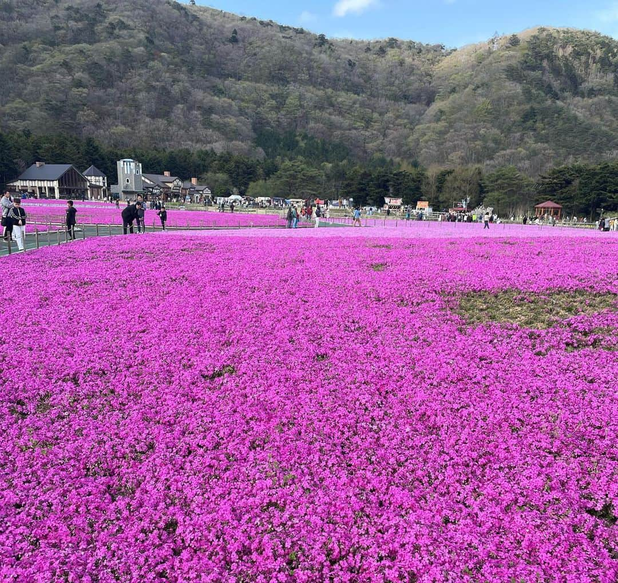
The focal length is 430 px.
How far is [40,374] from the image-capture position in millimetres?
5758

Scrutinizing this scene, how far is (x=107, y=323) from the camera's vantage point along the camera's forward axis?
7.71m

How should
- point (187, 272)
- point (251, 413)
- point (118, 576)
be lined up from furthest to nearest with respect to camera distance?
point (187, 272)
point (251, 413)
point (118, 576)

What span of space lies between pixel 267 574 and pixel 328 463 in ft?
3.93

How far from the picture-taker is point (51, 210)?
149 ft

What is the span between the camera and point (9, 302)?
28.8 feet

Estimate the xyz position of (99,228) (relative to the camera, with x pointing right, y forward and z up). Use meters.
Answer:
(-13.73, 28.55, 4.13)

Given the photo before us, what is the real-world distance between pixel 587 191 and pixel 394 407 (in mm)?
72361

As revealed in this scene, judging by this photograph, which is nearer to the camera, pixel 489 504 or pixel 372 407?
pixel 489 504

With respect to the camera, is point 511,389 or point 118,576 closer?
point 118,576

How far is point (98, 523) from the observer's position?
3453 mm

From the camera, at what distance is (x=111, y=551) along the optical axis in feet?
10.5

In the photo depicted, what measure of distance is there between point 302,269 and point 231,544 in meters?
8.98

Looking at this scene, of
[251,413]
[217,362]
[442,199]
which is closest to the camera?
[251,413]

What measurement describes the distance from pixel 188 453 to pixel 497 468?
2923mm

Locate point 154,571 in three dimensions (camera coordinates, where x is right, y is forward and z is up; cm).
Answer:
(-109, 305, -196)

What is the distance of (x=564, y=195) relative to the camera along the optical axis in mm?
66500

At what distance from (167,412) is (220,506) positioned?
5.40ft

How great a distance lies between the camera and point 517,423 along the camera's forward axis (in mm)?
4590

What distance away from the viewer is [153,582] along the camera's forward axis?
296 cm

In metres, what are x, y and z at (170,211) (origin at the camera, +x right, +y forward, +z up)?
(-16.16, 50.84, 9.30)

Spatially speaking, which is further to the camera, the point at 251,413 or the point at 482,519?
the point at 251,413

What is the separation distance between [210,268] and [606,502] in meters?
10.2
